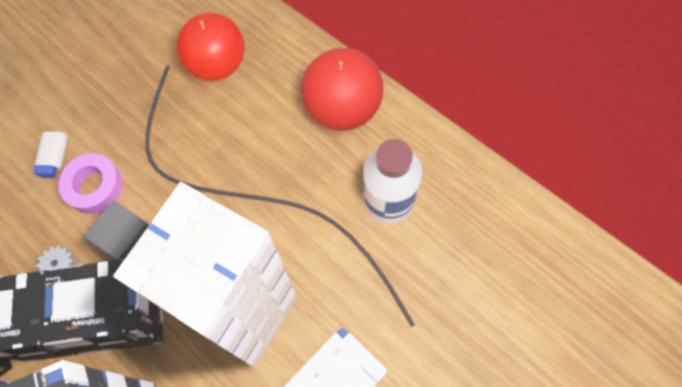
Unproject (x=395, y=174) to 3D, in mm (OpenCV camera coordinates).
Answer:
(44, -16, 503)

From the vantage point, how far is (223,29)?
603mm

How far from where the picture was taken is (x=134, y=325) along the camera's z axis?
49.0 cm

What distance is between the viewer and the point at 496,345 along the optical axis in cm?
54.8

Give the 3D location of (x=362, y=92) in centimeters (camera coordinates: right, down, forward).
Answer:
(2.0, -9.3, 56.7)

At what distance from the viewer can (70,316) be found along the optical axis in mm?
494

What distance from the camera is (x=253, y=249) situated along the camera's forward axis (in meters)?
0.375

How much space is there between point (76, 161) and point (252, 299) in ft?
0.957

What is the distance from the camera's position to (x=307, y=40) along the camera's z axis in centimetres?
66.8

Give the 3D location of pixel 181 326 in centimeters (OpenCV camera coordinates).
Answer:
(-14.7, 12.3, 55.9)

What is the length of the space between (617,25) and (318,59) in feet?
4.782

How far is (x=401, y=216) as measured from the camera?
0.577 meters

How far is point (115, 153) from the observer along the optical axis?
0.625 meters

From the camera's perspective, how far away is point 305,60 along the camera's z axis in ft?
2.162
